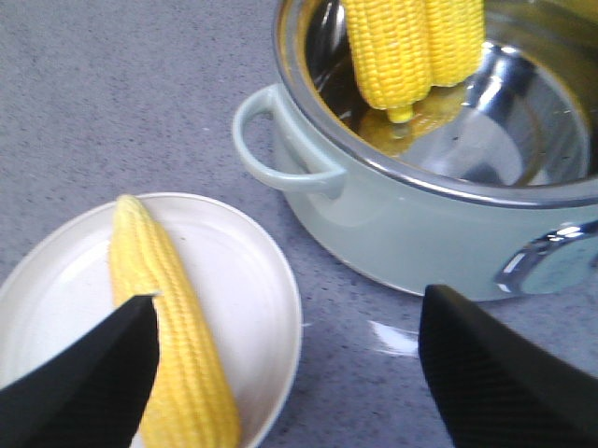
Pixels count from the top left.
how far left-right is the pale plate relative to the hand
Looks like 15.7 centimetres to the left.

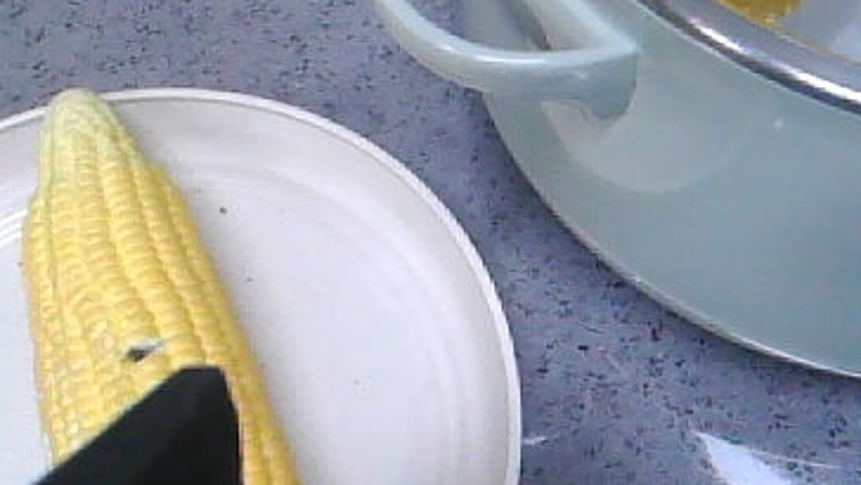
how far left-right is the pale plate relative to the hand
Looks like 5.4 centimetres to the left.

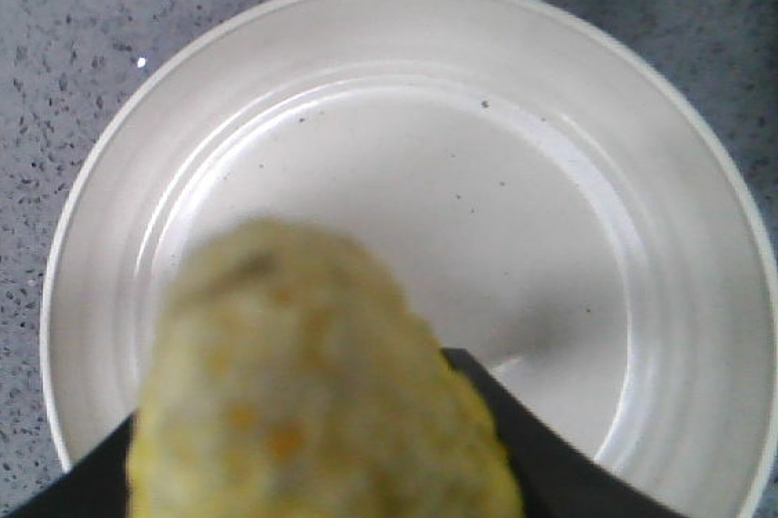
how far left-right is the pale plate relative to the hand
Looks like 7.1 centimetres to the right.

